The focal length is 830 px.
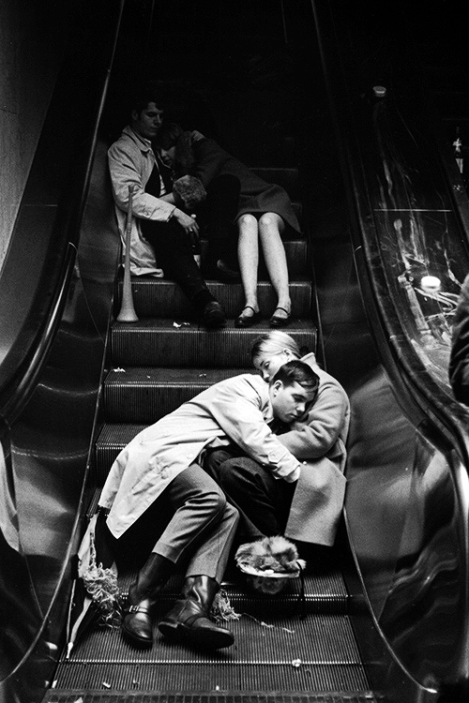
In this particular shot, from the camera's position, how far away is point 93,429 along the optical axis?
3.71m

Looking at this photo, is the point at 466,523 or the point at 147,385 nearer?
the point at 466,523

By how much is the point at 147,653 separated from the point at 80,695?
0.29 metres

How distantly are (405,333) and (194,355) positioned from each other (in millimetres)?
1435

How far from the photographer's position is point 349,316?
3.81 metres

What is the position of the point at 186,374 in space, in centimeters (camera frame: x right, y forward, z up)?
(-24, 414, -11)

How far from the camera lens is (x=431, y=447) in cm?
249

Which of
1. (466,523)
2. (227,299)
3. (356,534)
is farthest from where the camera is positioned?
(227,299)

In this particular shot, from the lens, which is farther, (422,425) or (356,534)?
(356,534)

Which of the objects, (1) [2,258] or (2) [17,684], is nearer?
(2) [17,684]

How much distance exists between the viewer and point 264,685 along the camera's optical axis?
276 centimetres

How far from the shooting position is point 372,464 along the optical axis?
312 cm

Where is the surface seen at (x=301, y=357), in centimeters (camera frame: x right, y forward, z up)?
(30, 369, -3)

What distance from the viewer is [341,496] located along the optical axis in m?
3.34

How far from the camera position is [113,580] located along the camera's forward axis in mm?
3102

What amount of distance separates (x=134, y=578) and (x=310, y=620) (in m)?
0.69

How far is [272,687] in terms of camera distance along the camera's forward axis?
2.75m

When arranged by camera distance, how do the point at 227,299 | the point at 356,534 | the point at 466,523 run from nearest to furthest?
the point at 466,523, the point at 356,534, the point at 227,299

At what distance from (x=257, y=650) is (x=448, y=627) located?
955mm

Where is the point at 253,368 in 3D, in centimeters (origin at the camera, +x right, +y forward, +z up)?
(10, 424, -9)

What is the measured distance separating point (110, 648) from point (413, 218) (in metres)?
2.46

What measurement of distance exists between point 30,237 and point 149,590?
1695mm

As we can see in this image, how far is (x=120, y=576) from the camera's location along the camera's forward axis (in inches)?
127
